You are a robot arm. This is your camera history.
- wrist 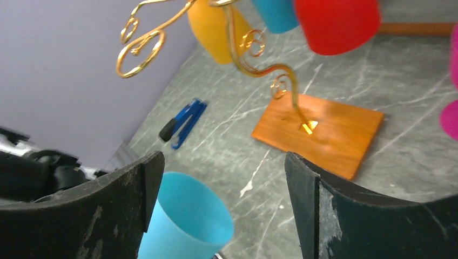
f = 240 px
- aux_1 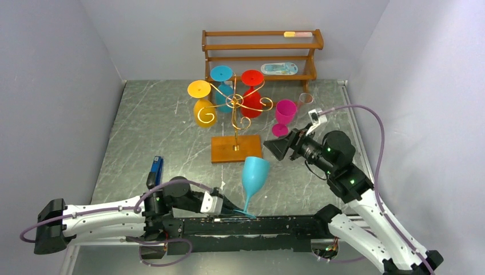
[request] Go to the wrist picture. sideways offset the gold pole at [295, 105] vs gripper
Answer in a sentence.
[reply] The side-to-side move that centers the gripper on the gold pole at [295, 105] is 4.1 in to the right.
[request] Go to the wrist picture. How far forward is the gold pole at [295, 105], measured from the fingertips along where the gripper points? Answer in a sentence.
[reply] The forward distance from the fingertips along the tool axis to the gold pole at [295, 105] is 7.4 in.
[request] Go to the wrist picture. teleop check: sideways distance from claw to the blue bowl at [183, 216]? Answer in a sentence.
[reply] The left-right offset of the blue bowl at [183, 216] with respect to the end effector is 1.6 in to the left.
